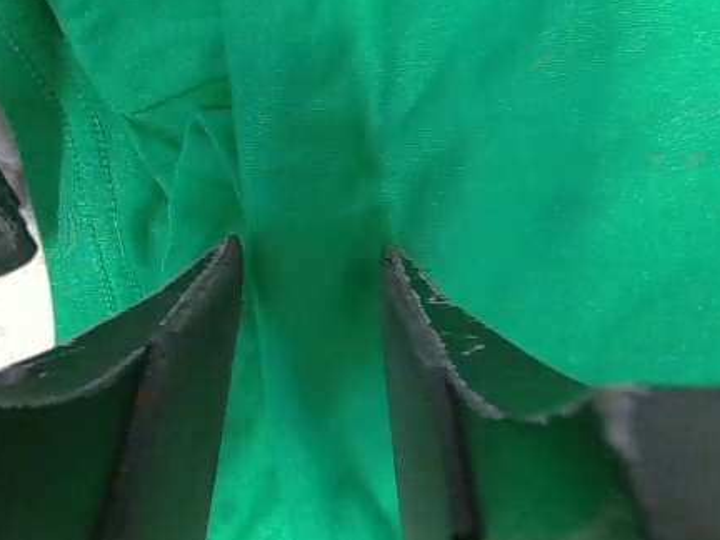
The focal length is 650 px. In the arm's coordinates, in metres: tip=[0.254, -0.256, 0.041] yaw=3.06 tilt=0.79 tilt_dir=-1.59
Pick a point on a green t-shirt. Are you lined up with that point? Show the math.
Green t-shirt: at (555, 29)
Where the gripper would land, going straight down: (313, 253)
Error right in the picture: about 0.053 m
Error up in the picture: about 0.052 m
Picture right, in the arm's axes = (cos(yaw), sin(yaw)) = (cos(3.06), sin(3.06)) = (-0.997, 0.082)
Picture up, in the arm's axes = (-sin(yaw), cos(yaw)) = (-0.082, -0.997)
Move = error right * picture right + error up * picture up = 0.053 * (-0.997, 0.082) + 0.052 * (-0.082, -0.997) = (-0.057, -0.047) m
New position = tip + move = (0.254, -0.256) + (-0.057, -0.047) = (0.197, -0.303) m
Distance to move = sqrt((-0.057)^2 + (-0.047)^2) = 0.074 m
Lined up (within 0.02 m)? 0.074 >= 0.02, so no
